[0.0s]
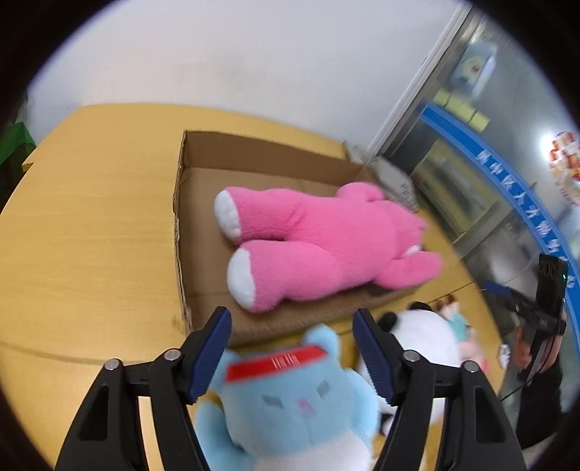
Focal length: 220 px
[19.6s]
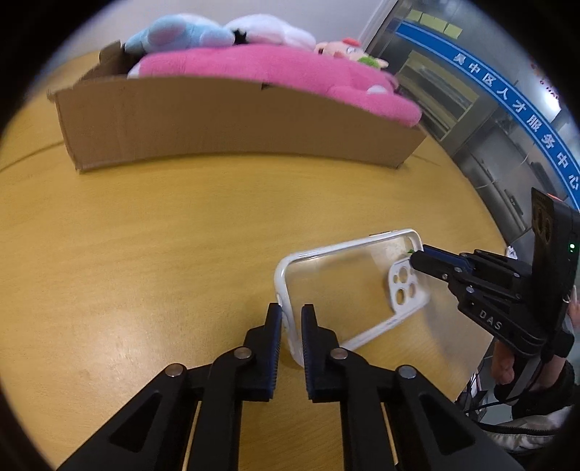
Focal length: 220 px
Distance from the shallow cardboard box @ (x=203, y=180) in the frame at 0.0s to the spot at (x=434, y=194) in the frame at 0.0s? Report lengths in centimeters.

96.2 cm

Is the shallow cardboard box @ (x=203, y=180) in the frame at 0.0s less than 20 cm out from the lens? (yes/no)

no

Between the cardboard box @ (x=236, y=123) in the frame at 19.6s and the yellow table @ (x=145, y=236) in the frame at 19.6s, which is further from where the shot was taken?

the cardboard box

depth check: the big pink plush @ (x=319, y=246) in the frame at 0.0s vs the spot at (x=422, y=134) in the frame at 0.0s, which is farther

the spot at (x=422, y=134) in the frame at 0.0s

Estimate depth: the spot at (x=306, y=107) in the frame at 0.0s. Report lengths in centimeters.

80.1 cm

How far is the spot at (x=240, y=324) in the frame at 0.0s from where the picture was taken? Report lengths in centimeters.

25.0 cm

